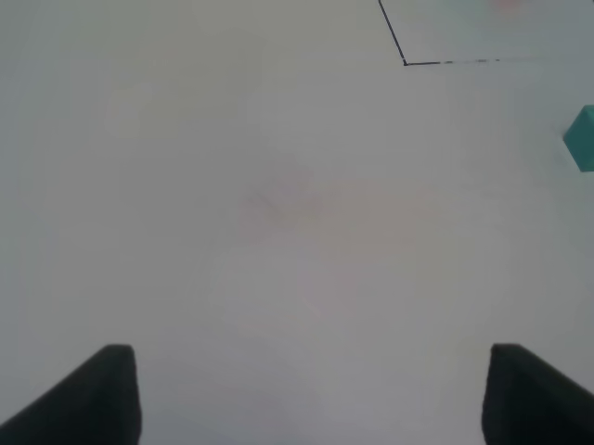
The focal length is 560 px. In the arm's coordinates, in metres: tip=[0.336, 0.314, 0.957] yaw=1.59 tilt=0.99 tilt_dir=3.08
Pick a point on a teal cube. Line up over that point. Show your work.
Teal cube: at (578, 138)
Going straight down, the gripper lands: below the image
Error right in the image ≈ 0.251 m
Error up in the image ≈ 0.272 m
Image right, in the arm's axes = (cos(yaw), sin(yaw)) = (cos(1.59), sin(1.59)) = (-0.019, 1.000)
Image up, in the arm's axes = (-sin(yaw), cos(yaw)) = (-1.000, -0.019)
Move = error right × image right + error up × image up = 0.251 × (-0.019, 1.000) + 0.272 × (-1.000, -0.019) = (-0.277, 0.246) m
Goal = tip + move = (0.336, 0.314) + (-0.277, 0.246) = (0.059, 0.560) m
Length of the move = √((-0.277)² + 0.246²) = 0.370 m
Already lined up (within 0.02 m)? 0.370 ≥ 0.02, so no
